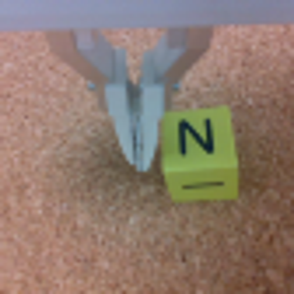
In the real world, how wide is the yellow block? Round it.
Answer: 3 cm
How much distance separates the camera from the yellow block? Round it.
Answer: 17 cm
